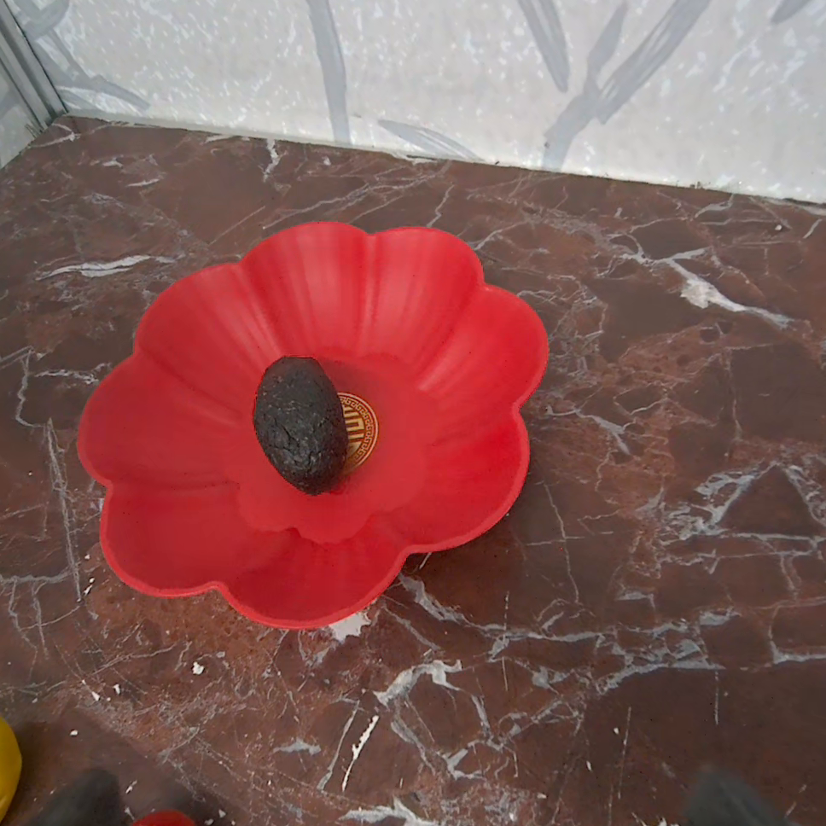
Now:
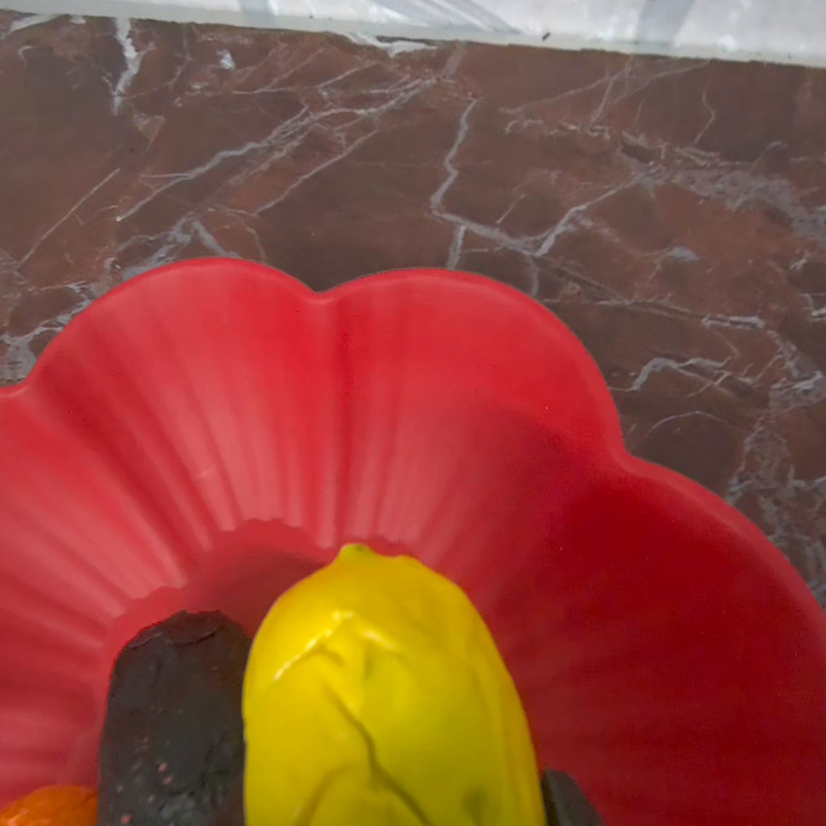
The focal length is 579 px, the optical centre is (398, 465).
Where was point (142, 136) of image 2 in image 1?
[278, 193]
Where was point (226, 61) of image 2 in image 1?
[326, 162]
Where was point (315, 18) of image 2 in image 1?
[375, 146]
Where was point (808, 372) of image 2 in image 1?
[590, 296]
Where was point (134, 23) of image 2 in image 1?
[276, 141]
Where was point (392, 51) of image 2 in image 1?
[414, 162]
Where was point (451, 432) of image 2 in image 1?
[421, 294]
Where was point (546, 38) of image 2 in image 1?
[497, 163]
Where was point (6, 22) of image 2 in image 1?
[203, 137]
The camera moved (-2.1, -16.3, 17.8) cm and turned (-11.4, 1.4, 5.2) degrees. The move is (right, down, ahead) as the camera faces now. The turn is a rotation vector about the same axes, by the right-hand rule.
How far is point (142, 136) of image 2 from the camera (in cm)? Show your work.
Match in image 1: (278, 193)
Lens distortion: small, but non-square pixels can throw off triangulation
Estimated depth ≈ 26.6 cm
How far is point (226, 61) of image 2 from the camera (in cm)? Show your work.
Match in image 1: (326, 162)
Lens distortion: small, but non-square pixels can throw off triangulation
Estimated depth ≈ 27.3 cm
